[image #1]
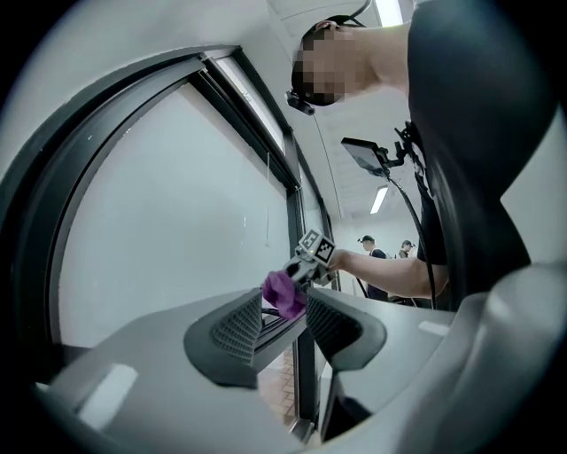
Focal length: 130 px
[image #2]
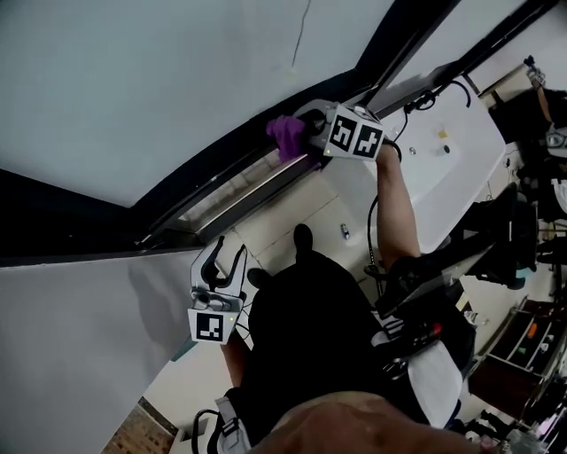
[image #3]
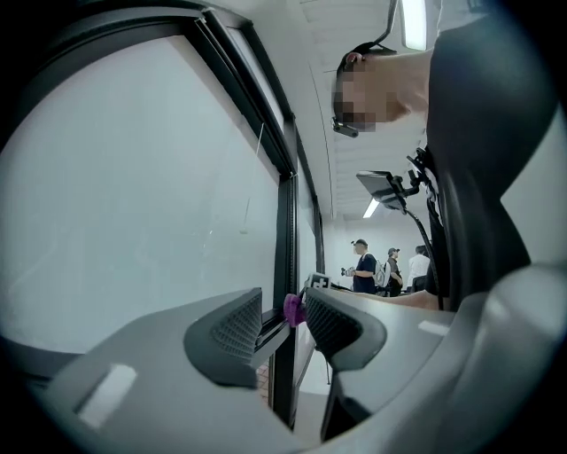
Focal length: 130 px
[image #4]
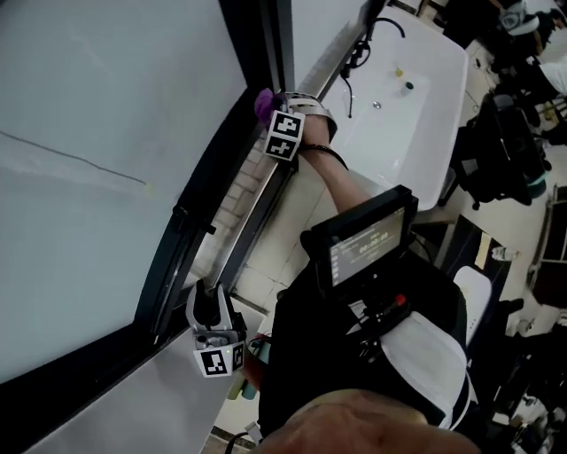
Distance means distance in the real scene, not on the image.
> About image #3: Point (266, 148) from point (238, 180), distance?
12.4 inches
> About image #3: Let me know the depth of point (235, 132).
15.9 inches
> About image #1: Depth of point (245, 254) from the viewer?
19.0 inches
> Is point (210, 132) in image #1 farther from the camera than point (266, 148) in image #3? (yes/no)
no
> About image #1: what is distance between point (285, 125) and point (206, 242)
66.8 inches
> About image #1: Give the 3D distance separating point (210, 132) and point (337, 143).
81.0 inches
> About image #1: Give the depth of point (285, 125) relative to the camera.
55.9 inches
